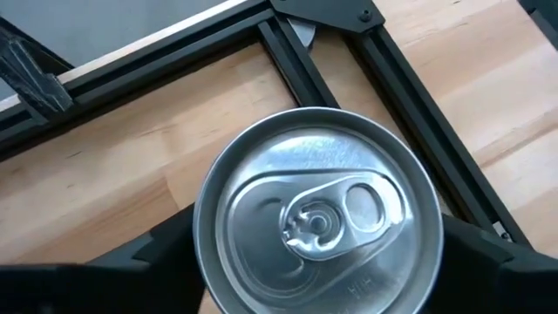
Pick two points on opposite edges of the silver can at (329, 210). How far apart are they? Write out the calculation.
Actual size: about 6.3 cm
Opposite edges: (195, 210), (439, 210)
Size in the image = 439 - 195 = 244 px
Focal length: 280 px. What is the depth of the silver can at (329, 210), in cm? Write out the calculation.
Depth = focal length * actual size / size in the image = 280 * 6.3 / 244 = 7.2 cm
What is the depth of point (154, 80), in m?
0.191
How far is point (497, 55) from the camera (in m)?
0.195
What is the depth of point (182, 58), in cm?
18.5
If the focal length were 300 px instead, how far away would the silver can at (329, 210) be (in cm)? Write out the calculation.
Depth = focal length * actual size / size in the image = 300 * 6.3 / 244 = 7.7 cm
